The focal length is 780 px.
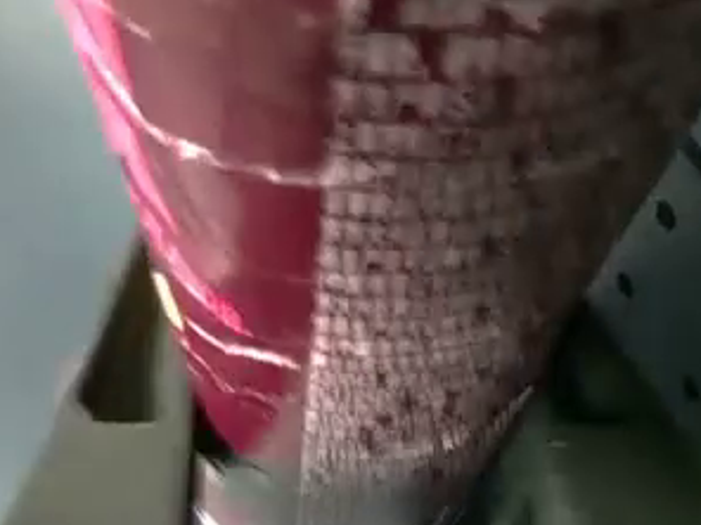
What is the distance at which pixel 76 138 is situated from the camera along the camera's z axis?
8.54 inches

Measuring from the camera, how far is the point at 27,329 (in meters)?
0.19

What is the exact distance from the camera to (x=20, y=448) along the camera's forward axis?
0.563 ft

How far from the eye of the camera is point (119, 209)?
205mm

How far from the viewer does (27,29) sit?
0.785ft

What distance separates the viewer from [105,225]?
20.2cm
